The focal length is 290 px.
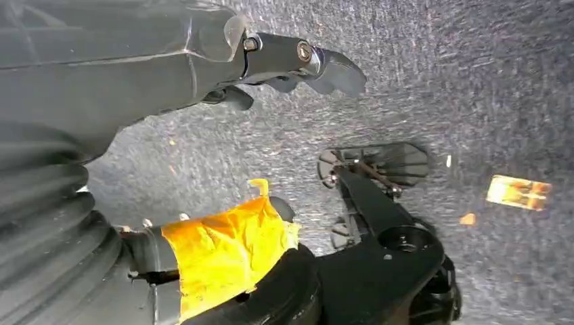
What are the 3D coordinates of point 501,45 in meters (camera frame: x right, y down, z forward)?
(0.383, -0.216, 0.522)

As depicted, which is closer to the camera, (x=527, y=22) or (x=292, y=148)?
(x=527, y=22)

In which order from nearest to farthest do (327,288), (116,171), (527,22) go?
(327,288), (527,22), (116,171)

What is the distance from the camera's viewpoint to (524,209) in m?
0.583

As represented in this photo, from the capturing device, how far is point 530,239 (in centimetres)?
59.5

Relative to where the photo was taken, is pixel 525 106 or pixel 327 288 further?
pixel 525 106

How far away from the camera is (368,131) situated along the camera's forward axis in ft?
2.201

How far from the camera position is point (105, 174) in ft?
3.857

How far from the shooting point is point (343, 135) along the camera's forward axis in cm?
70.0

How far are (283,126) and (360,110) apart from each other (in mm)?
204

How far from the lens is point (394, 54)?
1.986ft

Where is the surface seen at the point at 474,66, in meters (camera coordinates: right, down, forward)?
(0.348, -0.188, 0.549)

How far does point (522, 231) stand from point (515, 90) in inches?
11.54

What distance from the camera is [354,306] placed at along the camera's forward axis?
194 millimetres

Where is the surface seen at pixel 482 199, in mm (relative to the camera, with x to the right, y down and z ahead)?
(404, 75, 610)

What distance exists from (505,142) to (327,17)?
0.452 metres

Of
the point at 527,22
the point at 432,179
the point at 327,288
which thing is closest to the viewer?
the point at 327,288

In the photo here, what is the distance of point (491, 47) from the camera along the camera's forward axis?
53.0 centimetres

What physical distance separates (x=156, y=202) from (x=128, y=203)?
166 mm

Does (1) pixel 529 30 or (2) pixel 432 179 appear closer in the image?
(1) pixel 529 30

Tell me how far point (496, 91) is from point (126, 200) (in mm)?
1261

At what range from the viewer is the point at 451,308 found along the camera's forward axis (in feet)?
0.760

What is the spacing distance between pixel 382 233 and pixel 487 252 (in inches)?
19.81
